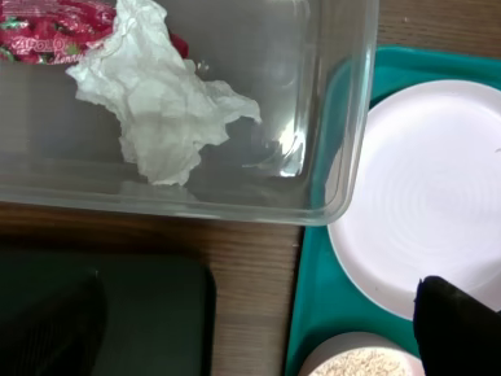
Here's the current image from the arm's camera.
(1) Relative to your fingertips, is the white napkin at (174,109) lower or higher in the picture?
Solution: In the picture, the white napkin at (174,109) appears higher than the fingertips.
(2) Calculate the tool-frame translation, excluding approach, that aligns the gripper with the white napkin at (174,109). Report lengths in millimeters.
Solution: It's 59 millimeters left and 32 millimeters down.
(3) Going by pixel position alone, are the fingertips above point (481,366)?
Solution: Yes.
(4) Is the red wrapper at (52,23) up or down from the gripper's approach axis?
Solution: You'd move up.
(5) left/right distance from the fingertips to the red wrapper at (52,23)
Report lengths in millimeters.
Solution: 138 millimeters left, roughly.
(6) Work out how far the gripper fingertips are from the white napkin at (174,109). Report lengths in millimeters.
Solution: I estimate 206 millimeters.
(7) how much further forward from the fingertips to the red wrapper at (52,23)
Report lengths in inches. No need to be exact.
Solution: Something like 8 inches.
